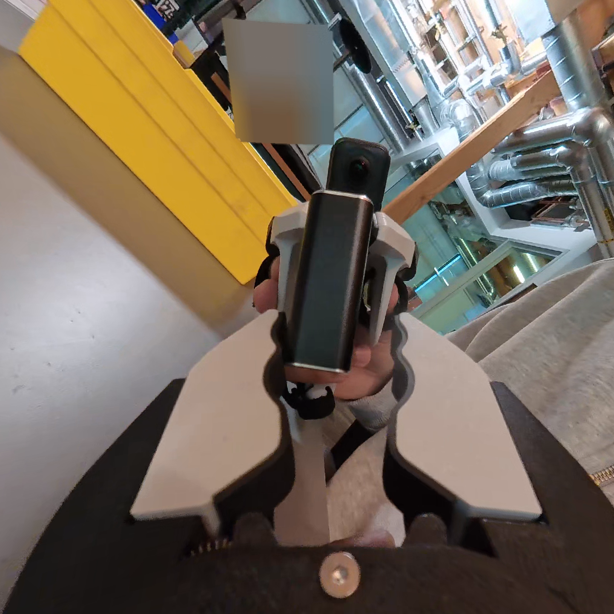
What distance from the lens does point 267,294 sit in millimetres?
217

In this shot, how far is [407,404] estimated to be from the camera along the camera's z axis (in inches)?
3.15

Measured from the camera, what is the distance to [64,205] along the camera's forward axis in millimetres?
235

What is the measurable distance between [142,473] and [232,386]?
2.8cm

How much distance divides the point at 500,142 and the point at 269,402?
3663 mm

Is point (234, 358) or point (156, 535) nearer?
point (156, 535)

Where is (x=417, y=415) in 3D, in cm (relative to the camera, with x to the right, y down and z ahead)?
(2.6, 2.6, 7.7)

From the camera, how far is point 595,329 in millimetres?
245

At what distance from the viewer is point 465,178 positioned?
4.07 m

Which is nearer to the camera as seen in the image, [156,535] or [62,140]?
[156,535]

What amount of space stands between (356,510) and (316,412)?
0.08m

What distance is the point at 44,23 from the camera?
336 millimetres

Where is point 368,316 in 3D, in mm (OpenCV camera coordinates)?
(37, 6, 197)

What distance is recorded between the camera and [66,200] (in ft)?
0.80

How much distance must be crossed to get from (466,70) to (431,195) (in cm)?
183.6

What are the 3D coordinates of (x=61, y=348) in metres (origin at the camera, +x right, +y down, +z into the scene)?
(-0.101, 0.019, 0.154)

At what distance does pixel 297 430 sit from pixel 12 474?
0.606 ft

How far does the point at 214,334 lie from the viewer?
272 mm

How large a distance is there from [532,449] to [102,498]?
0.283ft

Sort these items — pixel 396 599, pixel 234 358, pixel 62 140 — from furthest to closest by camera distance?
pixel 62 140 → pixel 234 358 → pixel 396 599

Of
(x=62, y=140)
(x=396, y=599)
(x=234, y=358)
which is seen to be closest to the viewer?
(x=396, y=599)

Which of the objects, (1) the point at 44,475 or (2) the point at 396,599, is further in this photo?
(1) the point at 44,475

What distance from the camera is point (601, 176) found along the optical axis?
7.157 feet
